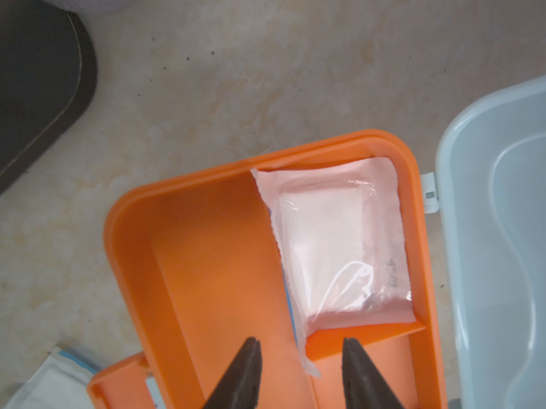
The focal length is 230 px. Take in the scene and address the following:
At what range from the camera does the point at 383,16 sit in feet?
0.699

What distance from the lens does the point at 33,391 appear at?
0.262 meters

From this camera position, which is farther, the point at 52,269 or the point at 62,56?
the point at 52,269

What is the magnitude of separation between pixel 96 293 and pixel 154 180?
12.9 centimetres

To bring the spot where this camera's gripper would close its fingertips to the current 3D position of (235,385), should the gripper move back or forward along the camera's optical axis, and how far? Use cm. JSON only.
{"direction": "back", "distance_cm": 2.6}

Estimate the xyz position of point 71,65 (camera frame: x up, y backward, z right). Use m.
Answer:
(0.105, -0.203, -0.161)

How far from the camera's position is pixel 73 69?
204 mm

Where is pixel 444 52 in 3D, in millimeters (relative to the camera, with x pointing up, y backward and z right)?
(141, -216, 170)

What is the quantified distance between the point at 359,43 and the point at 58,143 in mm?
295

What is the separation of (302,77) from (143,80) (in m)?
0.144

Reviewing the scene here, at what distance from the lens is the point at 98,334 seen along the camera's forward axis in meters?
0.257

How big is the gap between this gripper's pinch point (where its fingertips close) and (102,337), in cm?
26.5

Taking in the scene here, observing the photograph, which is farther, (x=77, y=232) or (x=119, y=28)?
(x=77, y=232)

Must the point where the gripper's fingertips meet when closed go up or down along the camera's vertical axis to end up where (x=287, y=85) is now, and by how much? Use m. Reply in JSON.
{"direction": "up", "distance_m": 0.159}

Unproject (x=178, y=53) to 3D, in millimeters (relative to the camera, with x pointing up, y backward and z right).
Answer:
(127, -218, -84)

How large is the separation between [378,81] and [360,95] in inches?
0.85

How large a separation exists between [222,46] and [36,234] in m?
0.247

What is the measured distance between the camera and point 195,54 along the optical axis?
0.218 metres

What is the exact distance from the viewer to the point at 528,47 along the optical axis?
21.5cm

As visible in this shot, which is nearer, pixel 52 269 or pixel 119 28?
pixel 119 28

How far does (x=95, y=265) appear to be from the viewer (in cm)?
24.7

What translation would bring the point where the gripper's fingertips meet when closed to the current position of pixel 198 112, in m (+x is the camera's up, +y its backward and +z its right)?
(0.134, -0.132, -0.078)

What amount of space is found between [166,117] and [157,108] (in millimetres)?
10

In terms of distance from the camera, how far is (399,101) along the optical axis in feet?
0.728

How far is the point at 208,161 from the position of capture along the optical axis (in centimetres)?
23.2
